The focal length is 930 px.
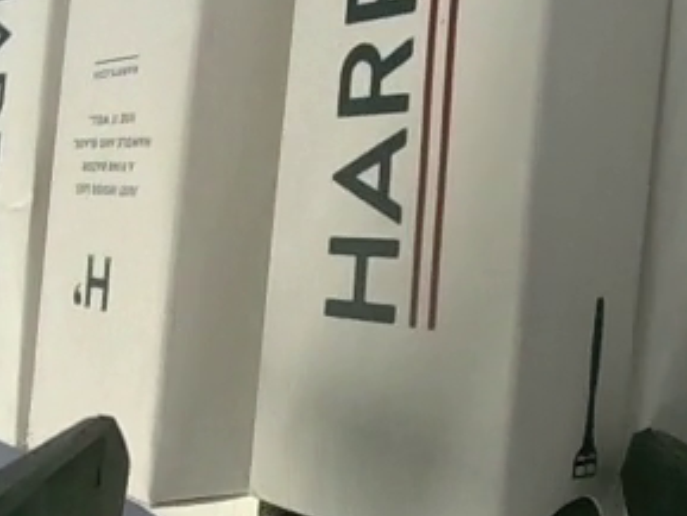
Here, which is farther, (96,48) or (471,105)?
(96,48)

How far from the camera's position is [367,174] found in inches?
5.95

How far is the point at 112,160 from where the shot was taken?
0.707 feet

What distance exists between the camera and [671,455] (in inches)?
4.83

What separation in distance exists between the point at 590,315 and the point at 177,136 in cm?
9.8

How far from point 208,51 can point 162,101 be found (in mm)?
17

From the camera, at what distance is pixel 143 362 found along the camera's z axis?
0.202 m

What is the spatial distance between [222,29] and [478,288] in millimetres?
89

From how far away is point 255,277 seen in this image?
19.2cm

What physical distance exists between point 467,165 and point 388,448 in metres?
0.044

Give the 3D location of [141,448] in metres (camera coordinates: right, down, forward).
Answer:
(-0.043, 0.041, 0.199)

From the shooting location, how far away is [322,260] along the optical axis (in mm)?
157

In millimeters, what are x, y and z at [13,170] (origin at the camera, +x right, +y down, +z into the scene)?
(-87, -23, 249)

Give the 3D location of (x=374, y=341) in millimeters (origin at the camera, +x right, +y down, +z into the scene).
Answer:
(5, 13, 146)

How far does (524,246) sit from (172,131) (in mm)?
96

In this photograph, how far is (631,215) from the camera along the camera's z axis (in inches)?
5.81

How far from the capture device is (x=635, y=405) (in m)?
0.153

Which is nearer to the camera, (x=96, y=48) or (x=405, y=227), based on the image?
(x=405, y=227)

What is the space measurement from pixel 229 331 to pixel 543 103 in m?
0.088

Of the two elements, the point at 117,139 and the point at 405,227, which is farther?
the point at 117,139

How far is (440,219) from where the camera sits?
139 mm
